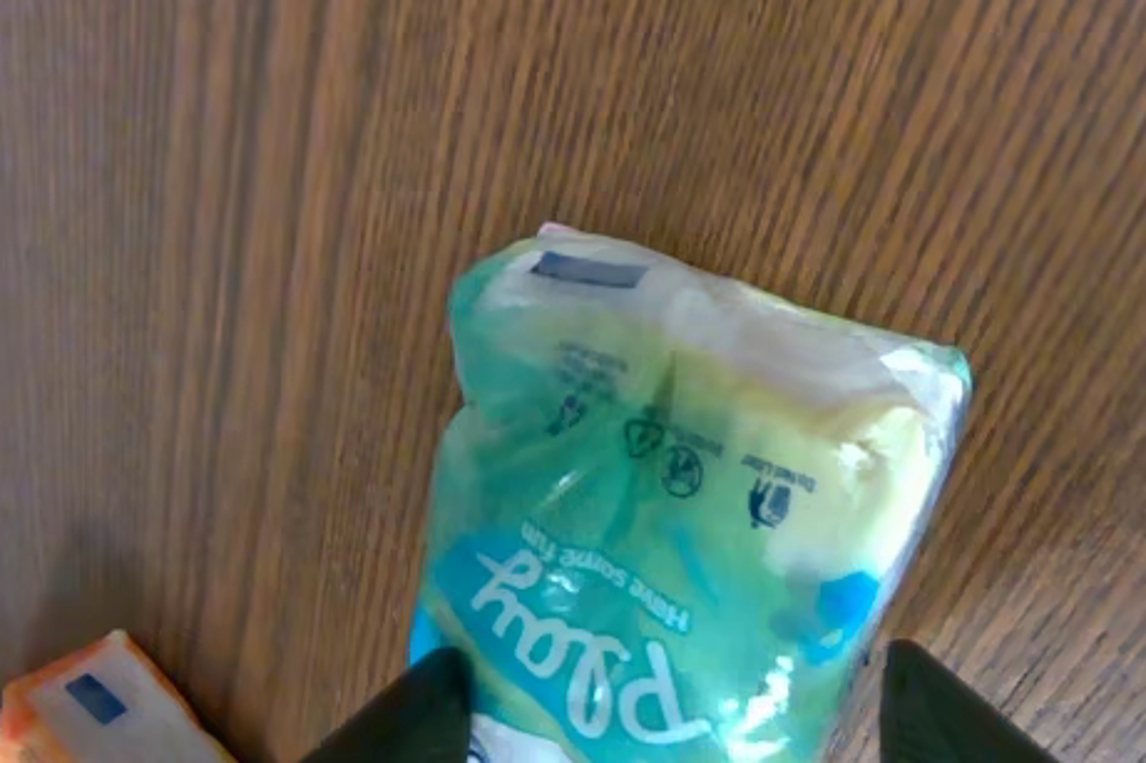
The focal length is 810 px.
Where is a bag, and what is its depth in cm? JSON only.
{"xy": [697, 446], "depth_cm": 7.5}
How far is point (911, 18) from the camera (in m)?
0.080
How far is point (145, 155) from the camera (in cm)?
12.8
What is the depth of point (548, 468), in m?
0.083
